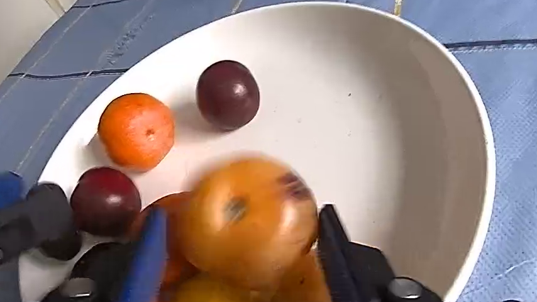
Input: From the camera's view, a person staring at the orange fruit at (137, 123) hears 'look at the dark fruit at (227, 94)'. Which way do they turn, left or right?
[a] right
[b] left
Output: a
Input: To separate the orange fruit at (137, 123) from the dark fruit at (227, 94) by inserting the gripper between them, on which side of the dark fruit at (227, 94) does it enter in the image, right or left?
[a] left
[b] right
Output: a
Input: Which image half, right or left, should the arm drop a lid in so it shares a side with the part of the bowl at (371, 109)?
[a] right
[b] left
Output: a
